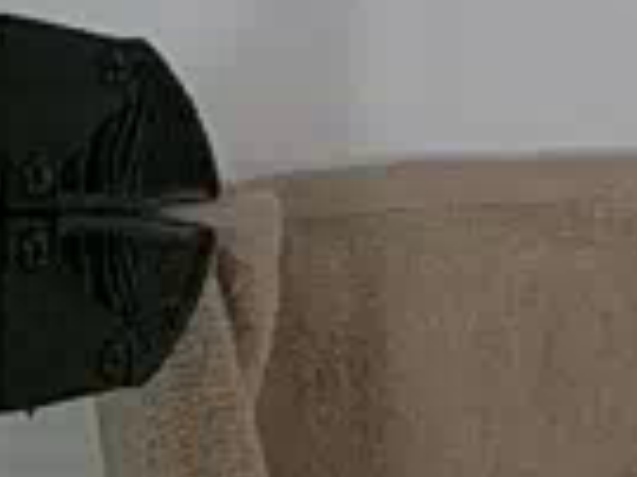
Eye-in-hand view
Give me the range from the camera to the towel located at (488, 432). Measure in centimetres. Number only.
34.7
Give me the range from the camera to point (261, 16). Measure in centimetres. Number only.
31.3
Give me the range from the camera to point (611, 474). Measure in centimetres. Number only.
36.1
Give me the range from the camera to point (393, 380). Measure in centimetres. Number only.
33.5
